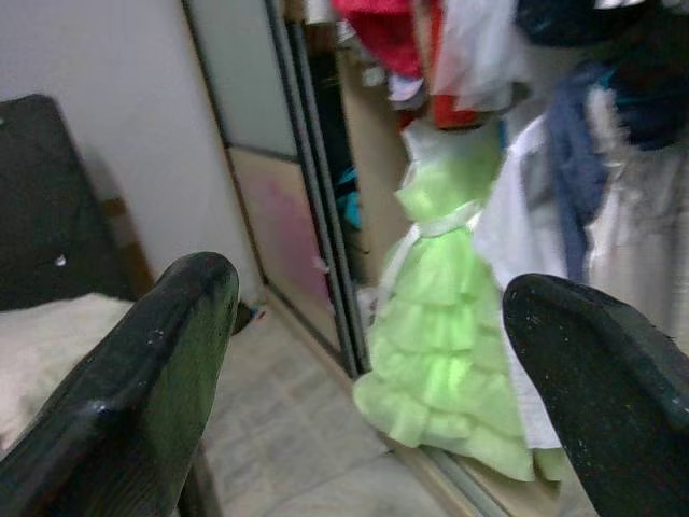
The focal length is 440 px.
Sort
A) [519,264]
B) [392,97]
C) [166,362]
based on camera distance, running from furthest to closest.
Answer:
1. [392,97]
2. [519,264]
3. [166,362]

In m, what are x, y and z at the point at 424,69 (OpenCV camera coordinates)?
(0.116, -0.287, 0.672)

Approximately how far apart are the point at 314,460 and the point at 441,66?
3.050 feet

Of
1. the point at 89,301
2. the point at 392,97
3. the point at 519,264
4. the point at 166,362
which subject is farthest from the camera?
the point at 89,301

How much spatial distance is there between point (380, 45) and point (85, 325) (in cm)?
77.5

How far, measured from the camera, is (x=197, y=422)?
0.263 feet

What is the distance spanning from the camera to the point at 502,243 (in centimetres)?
61.8

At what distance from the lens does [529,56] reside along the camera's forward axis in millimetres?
529

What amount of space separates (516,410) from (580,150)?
41.3cm

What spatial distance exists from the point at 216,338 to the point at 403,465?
106.5 cm

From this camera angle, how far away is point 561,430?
8.2 cm

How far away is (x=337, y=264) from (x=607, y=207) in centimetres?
70.8

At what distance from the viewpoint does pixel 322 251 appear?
108.3 centimetres

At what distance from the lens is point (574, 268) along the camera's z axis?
1.786 feet

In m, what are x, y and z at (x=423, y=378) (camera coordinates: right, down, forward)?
(0.143, 0.232, 0.844)

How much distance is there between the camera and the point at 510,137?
0.65m

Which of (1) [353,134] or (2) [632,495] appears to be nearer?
(2) [632,495]

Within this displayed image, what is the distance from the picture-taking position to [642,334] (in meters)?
0.07

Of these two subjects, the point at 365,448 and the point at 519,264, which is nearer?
the point at 519,264

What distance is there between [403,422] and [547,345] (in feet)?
2.70

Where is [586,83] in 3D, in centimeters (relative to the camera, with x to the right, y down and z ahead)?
(24.2, -17.7, 44.8)

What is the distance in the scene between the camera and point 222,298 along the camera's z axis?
3.59 inches

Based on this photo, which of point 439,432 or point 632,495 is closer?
point 632,495
